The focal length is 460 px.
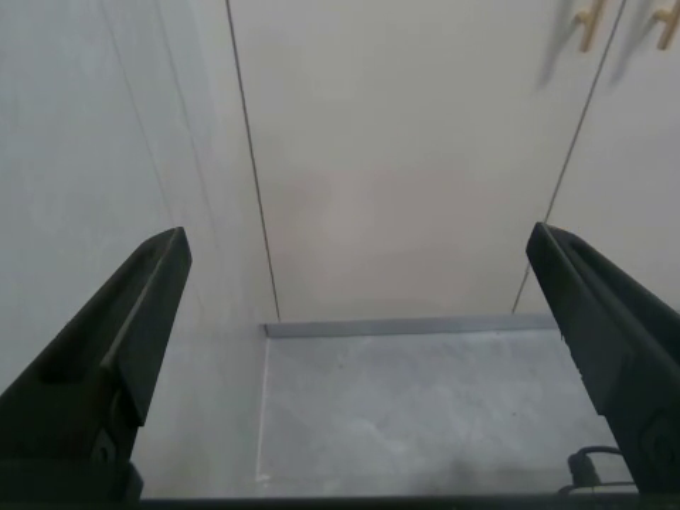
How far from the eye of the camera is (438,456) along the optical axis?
0.724 m

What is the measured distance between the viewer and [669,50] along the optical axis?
0.499 metres

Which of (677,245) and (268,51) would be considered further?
(677,245)

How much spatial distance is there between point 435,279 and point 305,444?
334 millimetres

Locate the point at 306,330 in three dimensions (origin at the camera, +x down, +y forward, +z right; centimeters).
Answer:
(13.9, 84.5, -6.2)

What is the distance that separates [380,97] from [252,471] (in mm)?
542

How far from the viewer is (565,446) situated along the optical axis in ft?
2.370

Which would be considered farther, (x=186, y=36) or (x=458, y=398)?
(x=458, y=398)

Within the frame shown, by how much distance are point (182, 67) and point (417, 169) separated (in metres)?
0.301

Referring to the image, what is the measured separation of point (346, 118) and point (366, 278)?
25.8cm

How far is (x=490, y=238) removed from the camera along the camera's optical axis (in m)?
0.662

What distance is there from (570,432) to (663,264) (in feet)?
0.991

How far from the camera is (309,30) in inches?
17.59

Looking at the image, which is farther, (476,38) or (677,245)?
(677,245)

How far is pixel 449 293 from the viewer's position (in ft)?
2.409

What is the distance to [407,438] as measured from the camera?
74.3 cm

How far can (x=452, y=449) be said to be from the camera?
2.397ft

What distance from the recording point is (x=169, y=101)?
33.9cm

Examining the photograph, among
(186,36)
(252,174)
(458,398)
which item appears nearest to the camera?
(186,36)

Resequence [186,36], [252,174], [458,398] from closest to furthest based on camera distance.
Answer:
[186,36]
[252,174]
[458,398]

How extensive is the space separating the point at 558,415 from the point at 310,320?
43.5cm

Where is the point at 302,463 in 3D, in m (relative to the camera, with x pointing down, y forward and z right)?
(0.327, 0.712, -0.059)

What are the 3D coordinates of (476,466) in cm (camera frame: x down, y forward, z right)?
(32.9, 71.3, 21.2)
